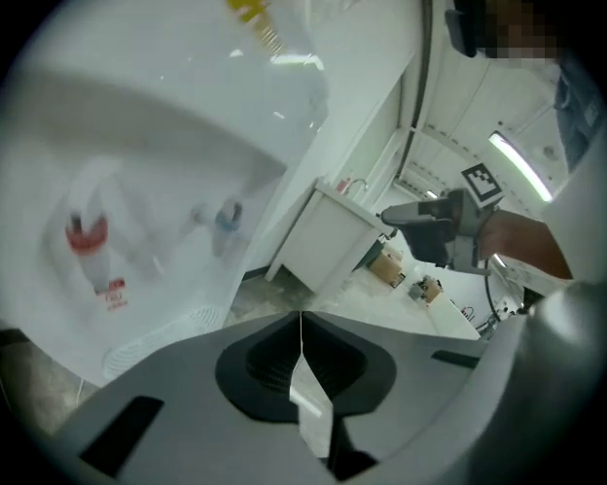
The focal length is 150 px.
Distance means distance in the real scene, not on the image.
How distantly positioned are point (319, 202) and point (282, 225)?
26.3cm

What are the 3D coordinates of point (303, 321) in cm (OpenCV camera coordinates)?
(0.0, 5.8, 10.0)

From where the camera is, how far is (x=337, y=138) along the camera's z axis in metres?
0.711

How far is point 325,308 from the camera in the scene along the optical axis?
1190mm

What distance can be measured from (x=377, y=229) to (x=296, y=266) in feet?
1.871

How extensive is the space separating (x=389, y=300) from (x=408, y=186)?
3300 mm

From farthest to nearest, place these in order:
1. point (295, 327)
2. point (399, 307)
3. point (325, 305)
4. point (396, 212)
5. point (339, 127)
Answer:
point (399, 307), point (325, 305), point (339, 127), point (396, 212), point (295, 327)

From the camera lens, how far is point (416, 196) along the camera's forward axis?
11.095ft

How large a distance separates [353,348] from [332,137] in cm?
87.6

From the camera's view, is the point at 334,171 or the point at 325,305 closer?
the point at 334,171

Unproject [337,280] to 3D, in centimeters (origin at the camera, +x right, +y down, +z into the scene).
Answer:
(20.8, 23.6, 88.5)

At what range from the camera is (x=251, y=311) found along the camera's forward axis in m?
0.797

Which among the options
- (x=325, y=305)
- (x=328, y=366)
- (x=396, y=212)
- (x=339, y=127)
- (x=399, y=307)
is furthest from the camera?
(x=399, y=307)

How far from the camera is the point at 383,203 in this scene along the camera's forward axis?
12.255 feet

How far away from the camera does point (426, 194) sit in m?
3.127

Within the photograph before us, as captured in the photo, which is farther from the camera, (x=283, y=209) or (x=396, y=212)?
(x=283, y=209)

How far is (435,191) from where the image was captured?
9.114 ft

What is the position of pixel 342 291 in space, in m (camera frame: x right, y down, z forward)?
(0.440, 0.545, 1.572)

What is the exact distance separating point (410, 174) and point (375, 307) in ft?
10.975

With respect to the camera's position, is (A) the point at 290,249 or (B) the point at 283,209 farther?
(A) the point at 290,249

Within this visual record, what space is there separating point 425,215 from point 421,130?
8.896 ft

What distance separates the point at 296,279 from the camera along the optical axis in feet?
4.290

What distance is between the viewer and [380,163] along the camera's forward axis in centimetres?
200.9
